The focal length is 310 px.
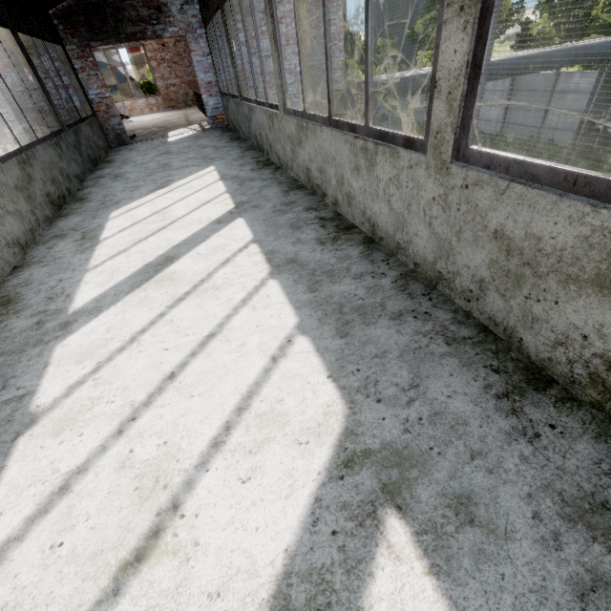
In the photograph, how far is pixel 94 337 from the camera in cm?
215

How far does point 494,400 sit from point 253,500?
1.16 metres

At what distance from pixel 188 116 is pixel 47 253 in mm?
12410

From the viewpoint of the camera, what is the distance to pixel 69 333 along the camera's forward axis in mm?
2215

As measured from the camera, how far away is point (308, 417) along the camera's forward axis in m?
1.48

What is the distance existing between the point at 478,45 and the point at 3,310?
3.72m

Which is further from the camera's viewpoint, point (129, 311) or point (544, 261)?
point (129, 311)

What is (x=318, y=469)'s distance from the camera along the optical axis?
1285 millimetres

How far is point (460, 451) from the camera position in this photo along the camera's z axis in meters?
1.28

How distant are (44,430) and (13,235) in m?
2.97

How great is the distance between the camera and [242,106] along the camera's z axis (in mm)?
6582

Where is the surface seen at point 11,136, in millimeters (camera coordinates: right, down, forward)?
(-3870, -2234, 4027)

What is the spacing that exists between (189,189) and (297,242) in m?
2.73

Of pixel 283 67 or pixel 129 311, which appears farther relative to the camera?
pixel 283 67

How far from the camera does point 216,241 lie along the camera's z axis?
314 cm

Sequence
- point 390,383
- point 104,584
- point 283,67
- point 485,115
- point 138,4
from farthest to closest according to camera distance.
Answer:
point 485,115 → point 138,4 → point 283,67 → point 390,383 → point 104,584

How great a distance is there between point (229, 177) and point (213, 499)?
4792 mm

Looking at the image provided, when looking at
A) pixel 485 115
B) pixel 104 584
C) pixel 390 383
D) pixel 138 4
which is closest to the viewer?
pixel 104 584

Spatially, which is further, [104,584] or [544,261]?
[544,261]

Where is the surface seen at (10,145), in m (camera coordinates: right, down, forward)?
(-7.76, -4.20, 8.02)

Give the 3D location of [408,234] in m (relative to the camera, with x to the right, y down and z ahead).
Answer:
(0.76, -0.53, 2.26)

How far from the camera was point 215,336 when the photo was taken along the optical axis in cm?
201

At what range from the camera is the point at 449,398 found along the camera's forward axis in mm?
1468
